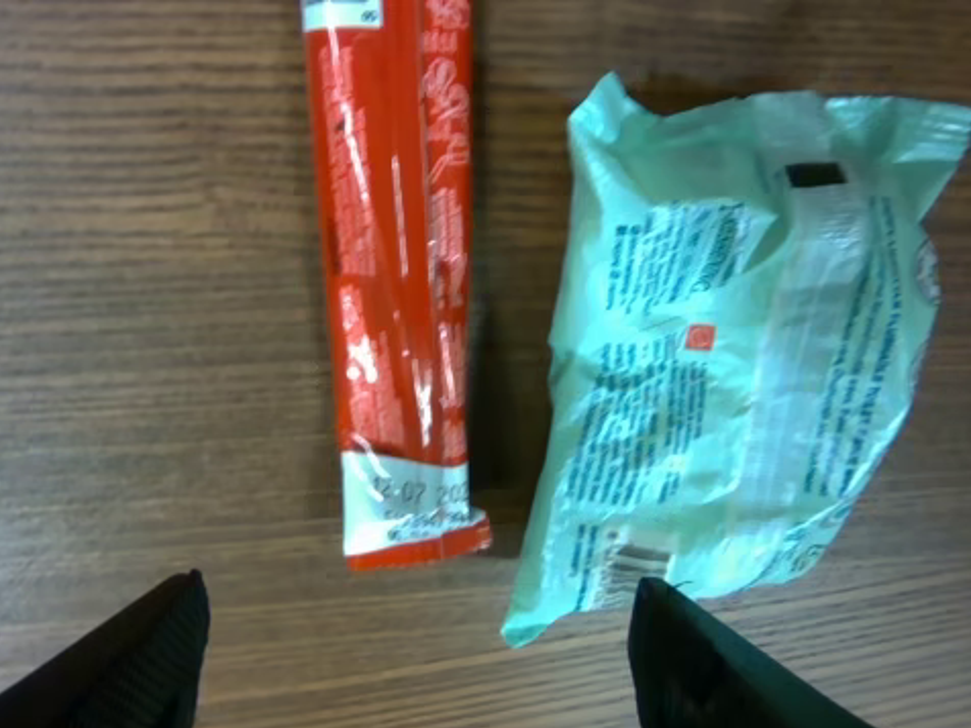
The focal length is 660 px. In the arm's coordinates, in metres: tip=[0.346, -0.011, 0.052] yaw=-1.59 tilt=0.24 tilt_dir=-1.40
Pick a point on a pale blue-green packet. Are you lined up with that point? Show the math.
Pale blue-green packet: pixel (753, 294)
Spot straight below the gripper: (370, 461)
Offset right in the picture ≈ 0.070 m
Offset up in the picture ≈ 0.033 m
Picture right, in the arm's axes = (cos(yaw), sin(yaw)) = (cos(-1.59), sin(-1.59)) = (-0.019, -1.000)
Picture up, in the arm's axes = (-sin(yaw), cos(yaw)) = (1.000, -0.019)
Move = offset right · picture right + offset up · picture up = 0.070 · (-0.019, -1.000) + 0.033 · (1.000, -0.019) = (0.032, -0.071) m
Target = tip + move = (0.346, -0.011) + (0.032, -0.071) = (0.378, -0.082) m
Length of the move = √(0.032² + (-0.071)²) = 0.078 m
Lined up (within 0.02 m)? 0.078 ≥ 0.02, so no
